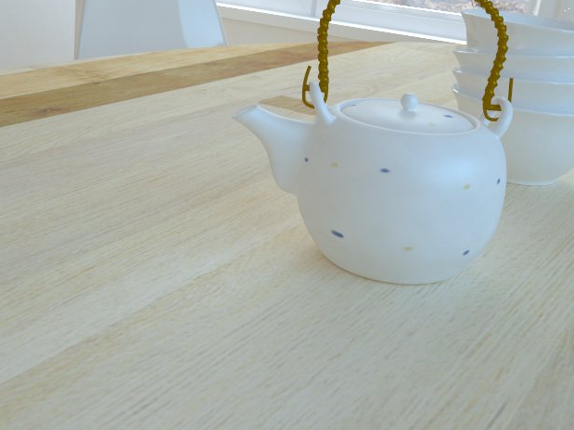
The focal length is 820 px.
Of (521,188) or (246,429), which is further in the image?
(521,188)

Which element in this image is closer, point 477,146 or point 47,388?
point 47,388

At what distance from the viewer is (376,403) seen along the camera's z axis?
1.44ft

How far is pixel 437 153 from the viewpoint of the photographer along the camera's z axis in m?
0.53

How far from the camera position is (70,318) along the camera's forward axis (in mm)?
486

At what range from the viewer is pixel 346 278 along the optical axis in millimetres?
575

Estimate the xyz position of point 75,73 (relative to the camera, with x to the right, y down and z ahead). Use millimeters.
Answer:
(-293, -195, 1115)

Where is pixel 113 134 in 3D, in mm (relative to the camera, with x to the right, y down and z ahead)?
(-181, -83, 850)

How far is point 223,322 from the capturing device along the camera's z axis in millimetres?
501

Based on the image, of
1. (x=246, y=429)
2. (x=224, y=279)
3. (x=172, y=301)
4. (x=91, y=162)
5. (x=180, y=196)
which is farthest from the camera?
(x=91, y=162)

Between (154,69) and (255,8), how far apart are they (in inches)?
97.2

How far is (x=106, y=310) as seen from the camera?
499 millimetres

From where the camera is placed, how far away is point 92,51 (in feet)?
5.65

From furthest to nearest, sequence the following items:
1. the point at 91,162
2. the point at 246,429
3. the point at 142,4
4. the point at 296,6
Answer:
1. the point at 296,6
2. the point at 142,4
3. the point at 91,162
4. the point at 246,429

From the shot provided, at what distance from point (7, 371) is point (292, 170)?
9.3 inches

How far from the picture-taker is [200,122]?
93cm

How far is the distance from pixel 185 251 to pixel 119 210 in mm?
91

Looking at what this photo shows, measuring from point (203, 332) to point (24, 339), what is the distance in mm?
100

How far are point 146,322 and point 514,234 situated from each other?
333 mm

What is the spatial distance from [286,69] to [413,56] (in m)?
0.34

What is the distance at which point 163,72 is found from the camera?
1.17 m

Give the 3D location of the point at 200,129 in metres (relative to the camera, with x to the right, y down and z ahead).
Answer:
(-0.10, -0.09, 0.90)

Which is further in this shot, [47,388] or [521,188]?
[521,188]
